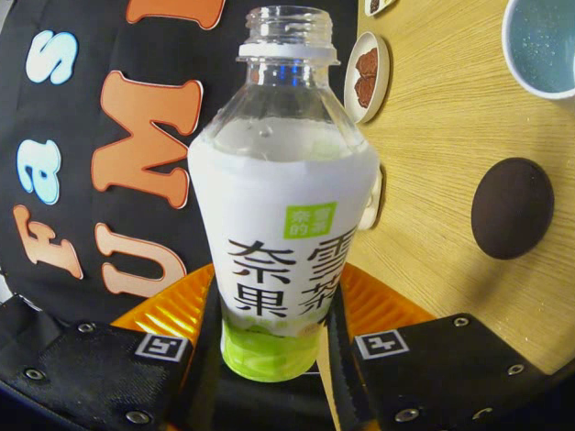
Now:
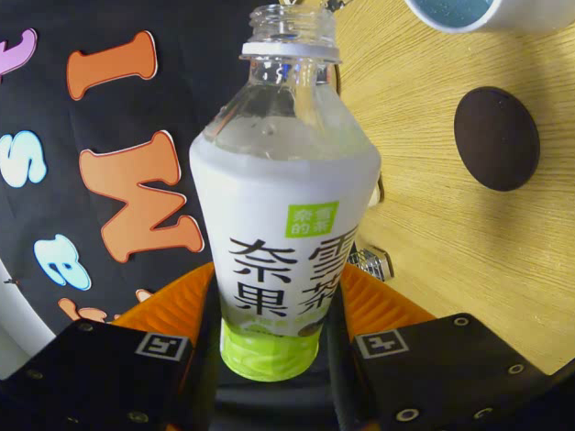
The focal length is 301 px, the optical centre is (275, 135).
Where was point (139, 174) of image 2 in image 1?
[156, 113]
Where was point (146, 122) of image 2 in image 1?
[185, 67]
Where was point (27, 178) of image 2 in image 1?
[49, 76]
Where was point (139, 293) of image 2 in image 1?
[99, 228]
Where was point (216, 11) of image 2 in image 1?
out of view
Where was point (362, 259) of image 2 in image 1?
hidden
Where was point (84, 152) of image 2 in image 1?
[114, 72]
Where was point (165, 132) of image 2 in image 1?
[198, 83]
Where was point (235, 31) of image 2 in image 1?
hidden
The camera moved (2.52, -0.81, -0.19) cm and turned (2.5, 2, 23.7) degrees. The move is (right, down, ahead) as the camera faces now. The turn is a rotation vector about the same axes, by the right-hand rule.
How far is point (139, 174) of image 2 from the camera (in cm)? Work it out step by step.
Match in image 1: (156, 113)
Lens distortion: too large to triangulate
Depth ≈ 65.2 cm
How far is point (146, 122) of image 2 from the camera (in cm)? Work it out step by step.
Match in image 1: (185, 67)
Lens distortion: too large to triangulate
Depth ≈ 66.7 cm
